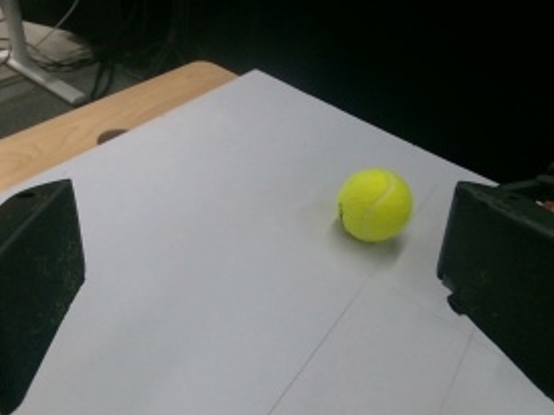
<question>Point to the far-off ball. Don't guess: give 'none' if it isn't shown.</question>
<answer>column 375, row 202</answer>
